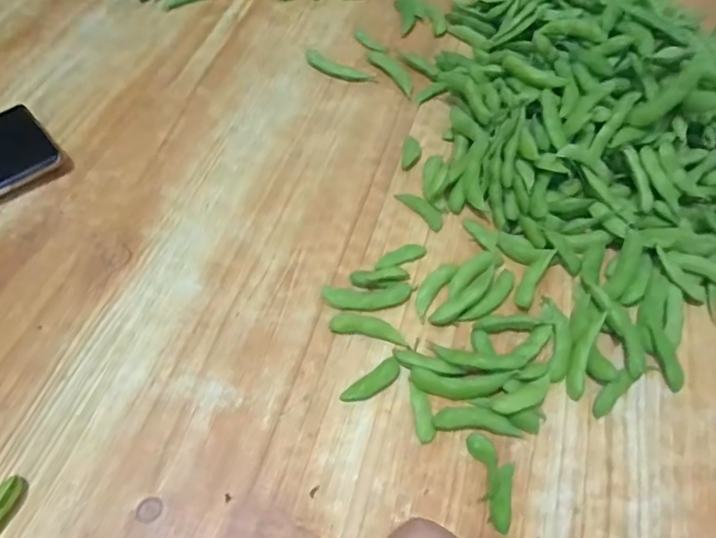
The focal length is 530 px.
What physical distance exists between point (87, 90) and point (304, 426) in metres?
0.342

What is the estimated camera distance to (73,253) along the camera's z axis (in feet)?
1.178

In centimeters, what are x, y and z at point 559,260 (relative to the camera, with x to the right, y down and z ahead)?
(13.8, -0.6, 36.5)

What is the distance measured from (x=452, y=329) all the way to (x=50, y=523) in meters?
0.244

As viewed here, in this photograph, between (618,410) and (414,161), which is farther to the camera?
(414,161)

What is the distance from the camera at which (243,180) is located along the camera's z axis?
402 mm

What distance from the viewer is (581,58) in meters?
0.396

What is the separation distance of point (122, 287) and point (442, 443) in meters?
0.223

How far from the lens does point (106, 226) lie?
37.2cm

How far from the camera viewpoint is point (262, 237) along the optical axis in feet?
1.224

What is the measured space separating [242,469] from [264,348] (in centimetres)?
7.1

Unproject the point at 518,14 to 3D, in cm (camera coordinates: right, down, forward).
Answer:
(13.8, -21.8, 45.8)

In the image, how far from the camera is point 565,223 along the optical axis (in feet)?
1.245

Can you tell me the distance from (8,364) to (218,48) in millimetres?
317

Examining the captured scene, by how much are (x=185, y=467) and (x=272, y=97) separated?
11.82 inches

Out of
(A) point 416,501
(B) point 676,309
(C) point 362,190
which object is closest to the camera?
(A) point 416,501

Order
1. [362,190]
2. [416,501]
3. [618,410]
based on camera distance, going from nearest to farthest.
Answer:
[416,501] → [618,410] → [362,190]

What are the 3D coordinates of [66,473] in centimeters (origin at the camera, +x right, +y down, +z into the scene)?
(-15.5, 10.9, 28.5)

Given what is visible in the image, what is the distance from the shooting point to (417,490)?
0.935 feet

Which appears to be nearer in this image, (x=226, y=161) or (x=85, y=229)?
(x=85, y=229)

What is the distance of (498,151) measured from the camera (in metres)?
0.381

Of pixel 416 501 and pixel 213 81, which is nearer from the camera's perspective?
pixel 416 501

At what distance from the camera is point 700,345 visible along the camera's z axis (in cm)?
33.7
